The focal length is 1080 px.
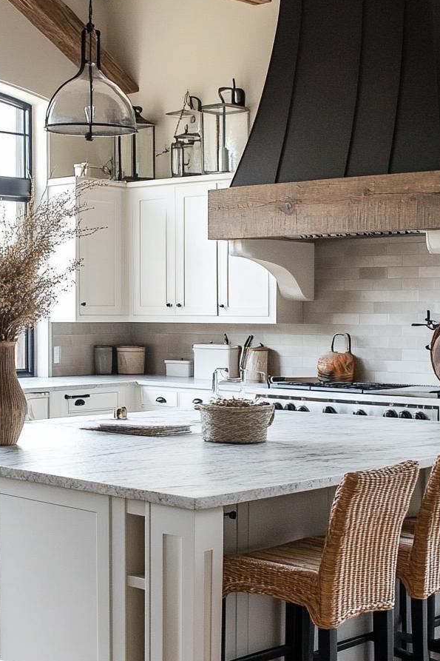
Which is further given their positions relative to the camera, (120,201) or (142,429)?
(120,201)

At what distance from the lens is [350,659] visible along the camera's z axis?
13.3 feet

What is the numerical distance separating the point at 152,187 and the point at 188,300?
0.83m

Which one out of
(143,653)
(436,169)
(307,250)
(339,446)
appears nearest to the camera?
(143,653)

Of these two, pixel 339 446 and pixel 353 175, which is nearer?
pixel 339 446

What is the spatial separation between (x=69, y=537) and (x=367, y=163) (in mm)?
3333

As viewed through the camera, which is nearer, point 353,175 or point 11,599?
point 11,599

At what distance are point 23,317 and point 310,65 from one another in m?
3.11

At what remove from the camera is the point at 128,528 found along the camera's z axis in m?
3.20

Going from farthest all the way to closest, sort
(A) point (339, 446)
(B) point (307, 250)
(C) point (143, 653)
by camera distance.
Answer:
(B) point (307, 250), (A) point (339, 446), (C) point (143, 653)

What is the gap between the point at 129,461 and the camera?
3622mm

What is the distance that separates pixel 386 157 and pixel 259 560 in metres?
3.23

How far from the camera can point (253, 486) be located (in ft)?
10.2

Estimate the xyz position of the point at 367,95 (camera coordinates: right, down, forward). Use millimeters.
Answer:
(831, -1324, 6189)

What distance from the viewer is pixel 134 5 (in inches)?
311

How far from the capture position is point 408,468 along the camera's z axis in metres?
3.25

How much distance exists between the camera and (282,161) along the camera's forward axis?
6429 mm

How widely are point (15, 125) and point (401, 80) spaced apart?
2.92 meters

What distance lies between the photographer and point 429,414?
19.0 feet

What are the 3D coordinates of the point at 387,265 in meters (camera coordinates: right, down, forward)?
(1.03, -0.40, 6.72)

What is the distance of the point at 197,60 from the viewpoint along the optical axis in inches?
298

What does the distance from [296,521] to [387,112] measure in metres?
3.00

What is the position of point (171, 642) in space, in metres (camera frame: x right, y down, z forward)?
(-0.14, 0.90, 3.09)
